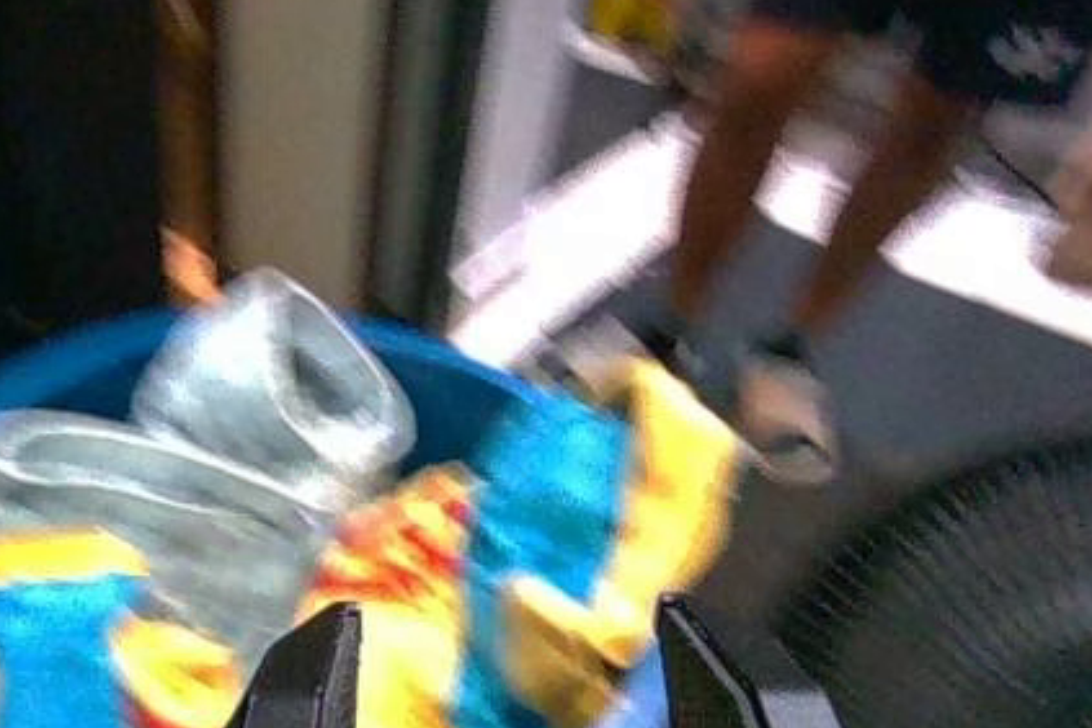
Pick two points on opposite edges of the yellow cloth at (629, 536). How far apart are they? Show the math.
Actual span: about 14.7 cm
Opposite edges: (539, 710), (699, 403)
Apparent span = sqrt((699 - 539)^2 + (710 - 403)^2) = 346 px
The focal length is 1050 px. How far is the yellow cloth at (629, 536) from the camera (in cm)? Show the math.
Depth = focal length * actual span / apparent span = 1050 * 14.7 / 346 = 44.6 cm
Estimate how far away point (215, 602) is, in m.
0.44
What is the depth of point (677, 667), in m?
0.11
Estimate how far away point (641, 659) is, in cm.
40.8
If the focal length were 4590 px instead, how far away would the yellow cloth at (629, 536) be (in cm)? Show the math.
Depth = focal length * actual span / apparent span = 4590 * 14.7 / 346 = 195.0 cm
